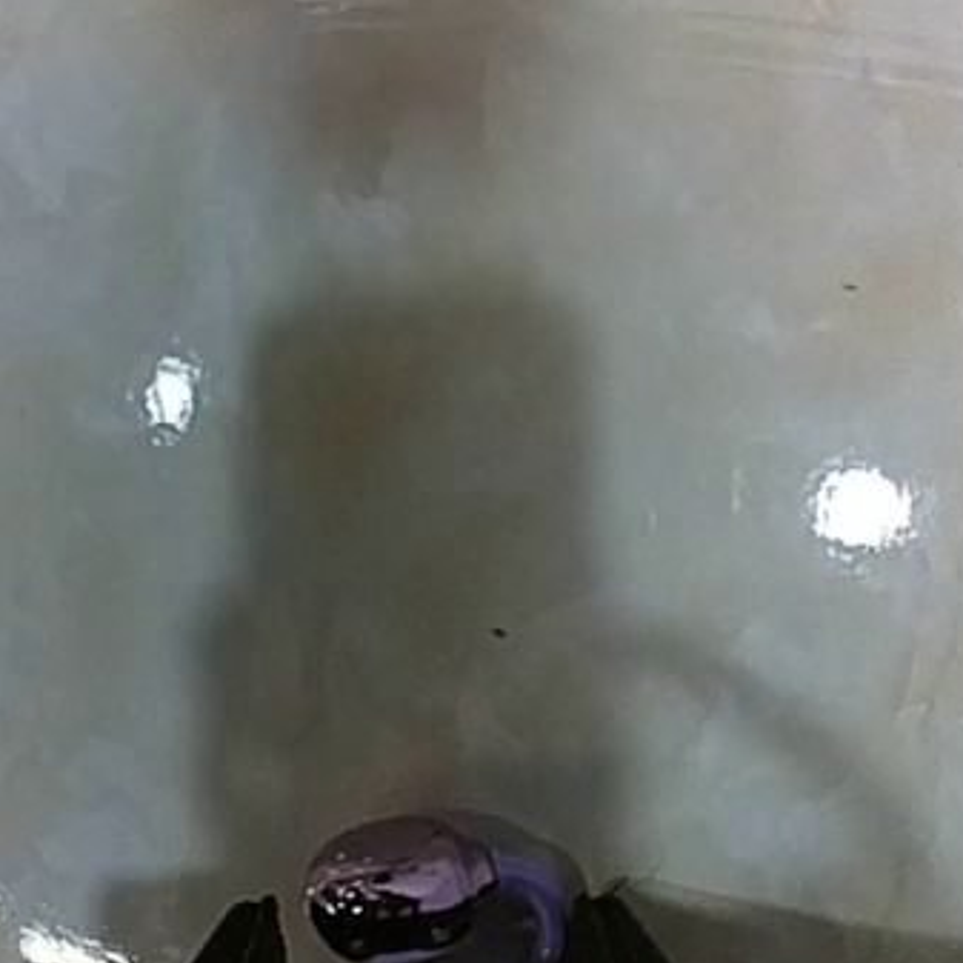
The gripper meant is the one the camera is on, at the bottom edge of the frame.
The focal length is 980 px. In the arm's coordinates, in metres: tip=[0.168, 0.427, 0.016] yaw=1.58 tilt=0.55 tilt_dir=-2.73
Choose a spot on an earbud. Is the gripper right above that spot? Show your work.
Earbud: at (455, 918)
Where the gripper would land: (424, 944)
Error right in the picture ≈ 0.005 m
Error up in the picture ≈ 0.006 m
Picture right, in the arm's axes = (cos(yaw), sin(yaw)) = (cos(1.58), sin(1.58)) = (-0.009, 1.000)
Picture up, in the arm's axes = (-sin(yaw), cos(yaw)) = (-1.000, -0.009)
Move = error right * picture right + error up * picture up = 0.005 * (-0.009, 1.000) + 0.006 * (-1.000, -0.009) = (-0.006, 0.005) m
Goal = tip + move = (0.168, 0.427) + (-0.006, 0.005) = (0.162, 0.432) m
Distance to move = sqrt((-0.006)^2 + 0.005^2) = 0.008 m
Lined up (within 0.02 m)? 0.008 < 0.02, so yes
